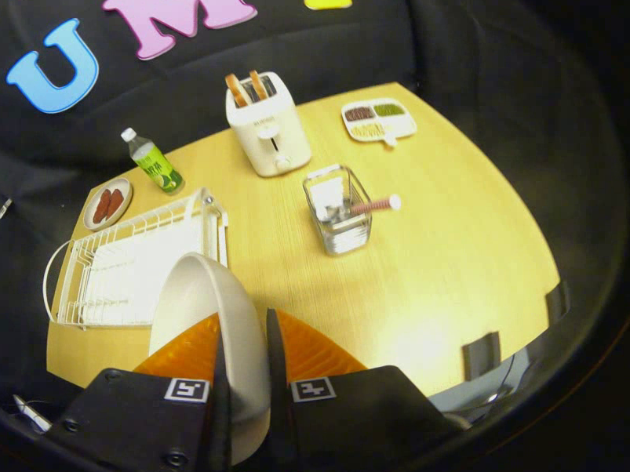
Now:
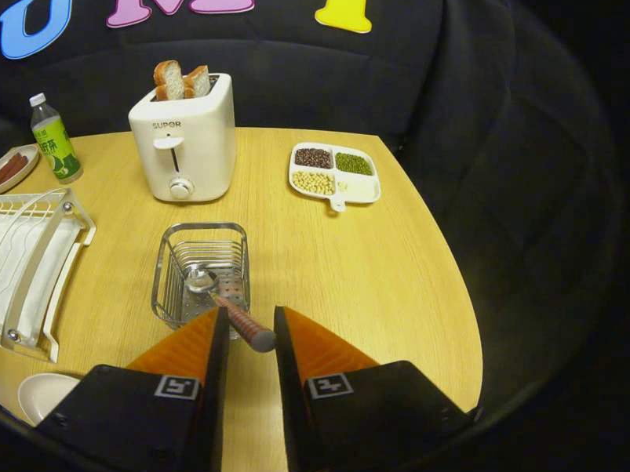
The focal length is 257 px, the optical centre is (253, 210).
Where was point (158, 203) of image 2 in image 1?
[265, 179]
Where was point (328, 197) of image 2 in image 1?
[382, 138]
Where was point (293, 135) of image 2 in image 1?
[335, 101]
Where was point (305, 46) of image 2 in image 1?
[310, 30]
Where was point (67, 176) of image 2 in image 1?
[175, 188]
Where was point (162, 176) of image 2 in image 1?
[266, 158]
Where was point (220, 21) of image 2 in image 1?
[235, 30]
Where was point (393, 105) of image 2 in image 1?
[397, 54]
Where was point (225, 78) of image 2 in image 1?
[272, 74]
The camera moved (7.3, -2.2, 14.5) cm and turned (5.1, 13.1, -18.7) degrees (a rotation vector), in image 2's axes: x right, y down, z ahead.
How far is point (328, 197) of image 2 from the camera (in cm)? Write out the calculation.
In image 1: (382, 138)
Lens distortion: too large to triangulate
Estimated depth ≈ 36.1 cm
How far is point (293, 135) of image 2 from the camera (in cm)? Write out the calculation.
In image 1: (335, 101)
Lens distortion: too large to triangulate
Estimated depth ≈ 52.9 cm
